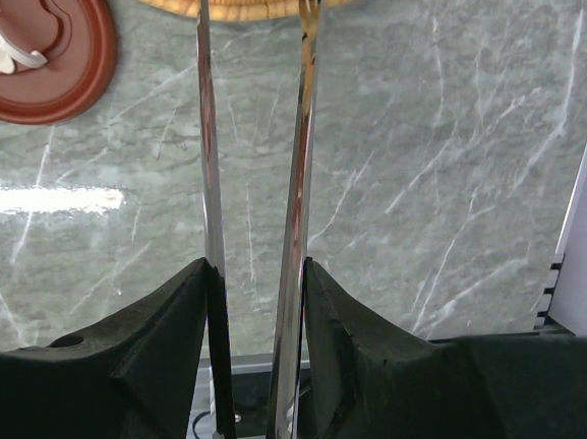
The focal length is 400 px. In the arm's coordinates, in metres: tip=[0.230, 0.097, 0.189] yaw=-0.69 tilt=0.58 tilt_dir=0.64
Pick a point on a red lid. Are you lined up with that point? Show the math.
Red lid: pixel (23, 45)
Spot straight below the gripper: (230, 174)
Gap right in the image ≈ -0.129 m
Gap up in the image ≈ 0.092 m
Image right, in the arm's axes = (cos(yaw), sin(yaw)) = (cos(-0.69), sin(-0.69)) = (0.771, -0.637)
Image up, in the arm's axes = (-sin(yaw), cos(yaw)) = (0.637, 0.771)
Move = gap right × image right + gap up × image up = -0.129 × (0.771, -0.637) + 0.092 × (0.637, 0.771) = (-0.041, 0.153) m
Target = tip + move = (0.230, 0.097) + (-0.041, 0.153) = (0.189, 0.250) m
Length of the move = √((-0.041)² + 0.153²) = 0.158 m
Lined up (within 0.02 m)? 0.158 ≥ 0.02, so no
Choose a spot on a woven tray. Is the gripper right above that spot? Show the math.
Woven tray: pixel (241, 9)
Spot straight below the gripper: (230, 174)
Gap right in the image ≈ 0.010 m
Gap up in the image ≈ 0.114 m
Image right, in the arm's axes = (cos(yaw), sin(yaw)) = (cos(-0.69), sin(-0.69)) = (0.771, -0.637)
Image up, in the arm's axes = (-sin(yaw), cos(yaw)) = (0.637, 0.771)
Move = gap right × image right + gap up × image up = 0.010 × (0.771, -0.637) + 0.114 × (0.637, 0.771) = (0.080, 0.082) m
Target = tip + move = (0.230, 0.097) + (0.080, 0.082) = (0.310, 0.179) m
Length of the move = √(0.080² + 0.082²) = 0.115 m
Lined up (within 0.02 m)? 0.115 ≥ 0.02, so no
